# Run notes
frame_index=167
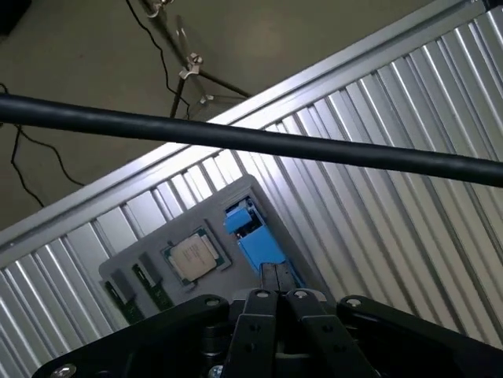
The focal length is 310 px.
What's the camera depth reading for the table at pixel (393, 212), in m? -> 0.352 meters.
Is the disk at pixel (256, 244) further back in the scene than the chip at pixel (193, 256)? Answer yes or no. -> No.
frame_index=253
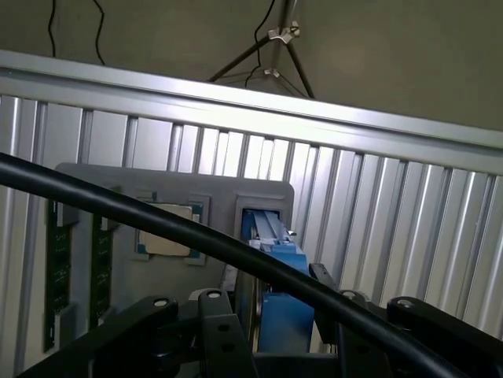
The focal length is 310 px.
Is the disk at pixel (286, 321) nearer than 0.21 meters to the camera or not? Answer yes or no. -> Yes.
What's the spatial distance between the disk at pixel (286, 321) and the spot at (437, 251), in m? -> 0.229 meters.
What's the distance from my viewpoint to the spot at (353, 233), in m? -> 0.276 meters.
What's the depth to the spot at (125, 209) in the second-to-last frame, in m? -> 0.353 meters.
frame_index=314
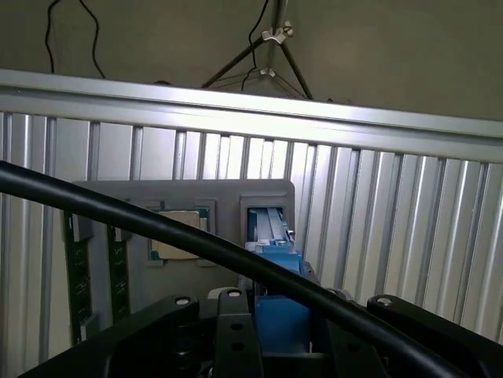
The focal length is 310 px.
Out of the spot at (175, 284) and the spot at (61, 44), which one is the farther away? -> The spot at (61, 44).
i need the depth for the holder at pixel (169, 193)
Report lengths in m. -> 0.272 meters.
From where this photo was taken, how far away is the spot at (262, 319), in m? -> 0.112 meters.
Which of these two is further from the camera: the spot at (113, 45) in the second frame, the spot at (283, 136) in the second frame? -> The spot at (113, 45) in the second frame.
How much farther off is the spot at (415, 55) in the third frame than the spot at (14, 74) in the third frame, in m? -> 0.862 meters.
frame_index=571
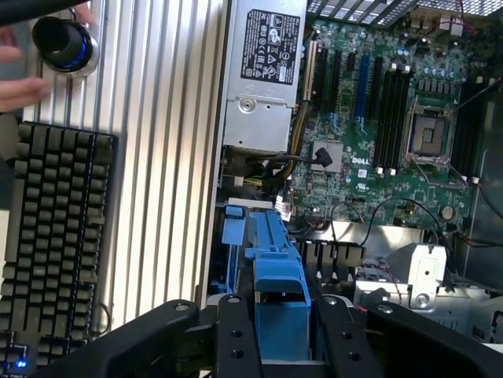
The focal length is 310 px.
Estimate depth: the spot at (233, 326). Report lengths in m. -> 0.090 meters.
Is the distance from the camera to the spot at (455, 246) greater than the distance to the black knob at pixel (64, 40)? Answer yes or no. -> Yes.
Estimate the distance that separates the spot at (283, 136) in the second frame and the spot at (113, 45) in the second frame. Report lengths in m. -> 1.071 meters.
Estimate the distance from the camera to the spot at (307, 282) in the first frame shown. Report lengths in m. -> 0.350 meters.
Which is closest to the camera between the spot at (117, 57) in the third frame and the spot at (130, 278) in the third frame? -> The spot at (130, 278) in the third frame.
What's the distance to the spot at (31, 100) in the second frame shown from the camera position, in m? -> 0.263 meters.
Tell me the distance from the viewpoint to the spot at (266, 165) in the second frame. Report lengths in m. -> 0.270 meters.
